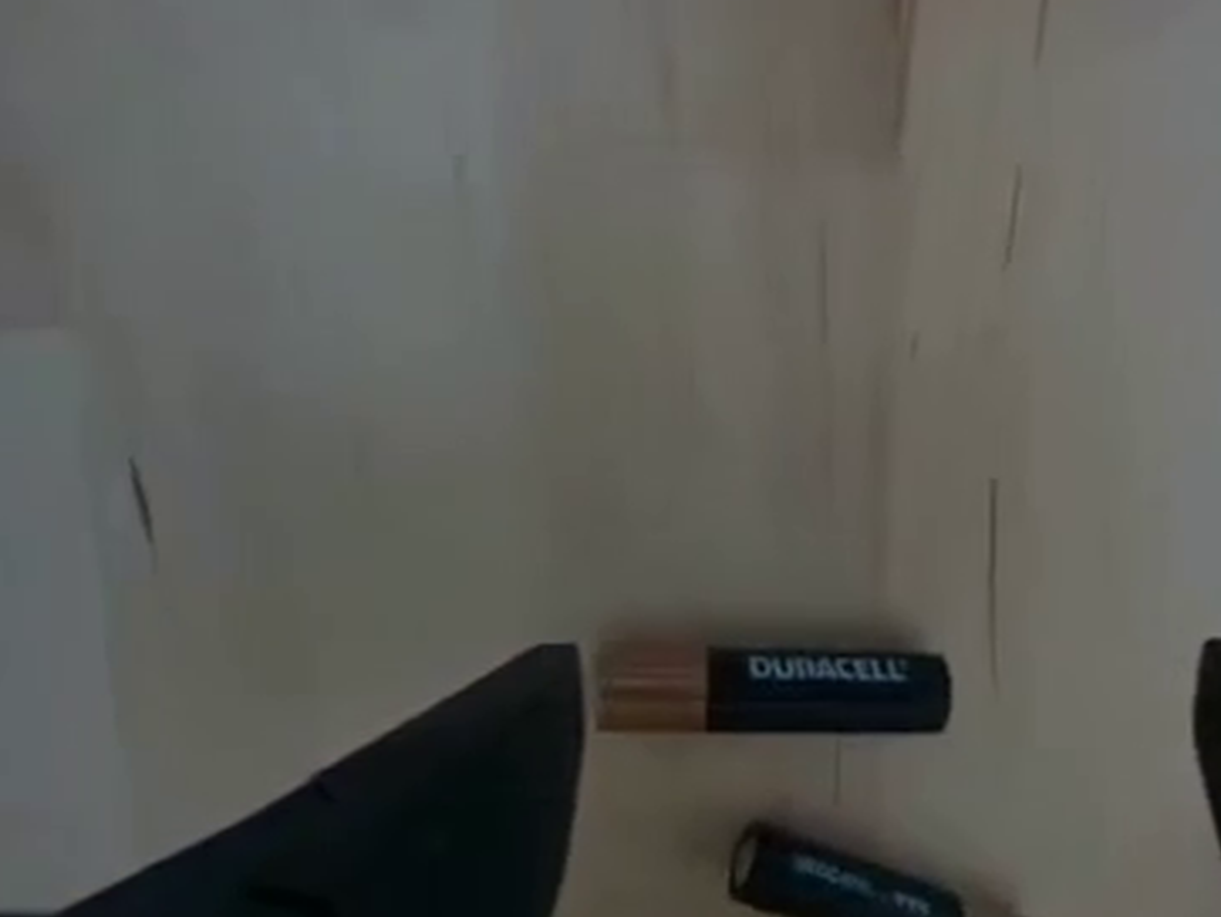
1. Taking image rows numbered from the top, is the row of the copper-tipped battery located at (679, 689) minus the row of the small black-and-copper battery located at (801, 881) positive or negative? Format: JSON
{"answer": "negative"}
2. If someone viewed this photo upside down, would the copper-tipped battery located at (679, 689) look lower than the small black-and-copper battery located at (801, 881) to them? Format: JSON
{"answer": "yes"}
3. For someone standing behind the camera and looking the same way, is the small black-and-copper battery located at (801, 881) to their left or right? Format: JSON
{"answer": "right"}
